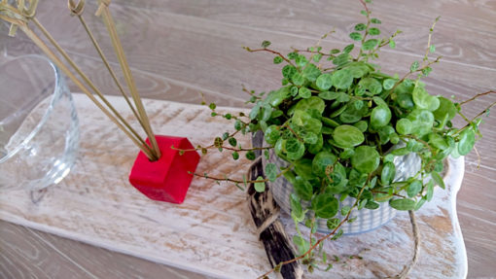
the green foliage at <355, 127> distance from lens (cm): 36.9
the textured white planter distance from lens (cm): 41.8
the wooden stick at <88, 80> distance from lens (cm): 43.6
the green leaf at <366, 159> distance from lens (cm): 36.4
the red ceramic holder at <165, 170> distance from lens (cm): 51.0
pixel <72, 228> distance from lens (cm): 55.9
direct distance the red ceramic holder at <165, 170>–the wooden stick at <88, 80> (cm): 12.4
